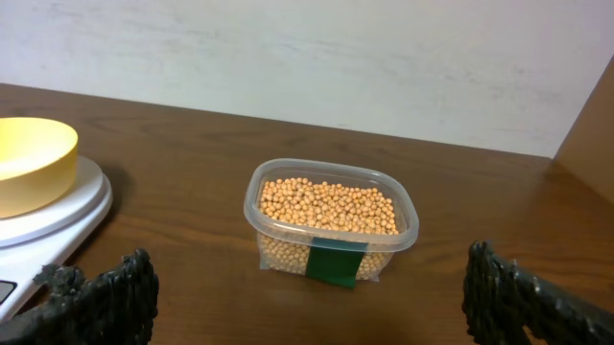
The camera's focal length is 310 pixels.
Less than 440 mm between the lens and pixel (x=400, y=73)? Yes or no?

no

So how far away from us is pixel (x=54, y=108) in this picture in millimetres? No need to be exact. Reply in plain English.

Looks like 537 mm.

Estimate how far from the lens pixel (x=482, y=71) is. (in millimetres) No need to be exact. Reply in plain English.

577 mm, roughly.

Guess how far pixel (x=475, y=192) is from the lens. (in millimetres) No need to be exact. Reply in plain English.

499 mm.

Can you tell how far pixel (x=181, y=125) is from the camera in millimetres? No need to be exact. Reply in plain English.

I'd estimate 554 mm.

